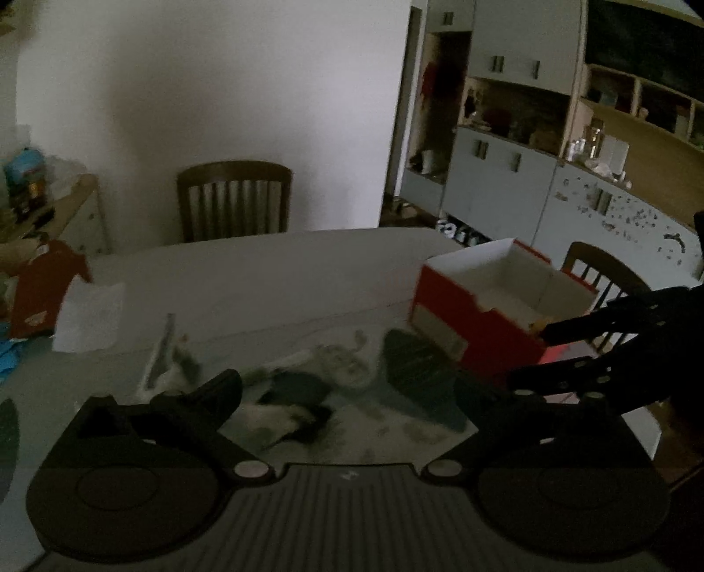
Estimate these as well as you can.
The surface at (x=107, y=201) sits 0.98 m from the camera.
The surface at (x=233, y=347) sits 0.41 m from the camera.
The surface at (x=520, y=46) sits 1.61 m from the camera.
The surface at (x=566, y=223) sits 1.76 m from the camera.
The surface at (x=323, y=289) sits 0.55 m from the camera.
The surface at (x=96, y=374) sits 0.32 m from the camera.
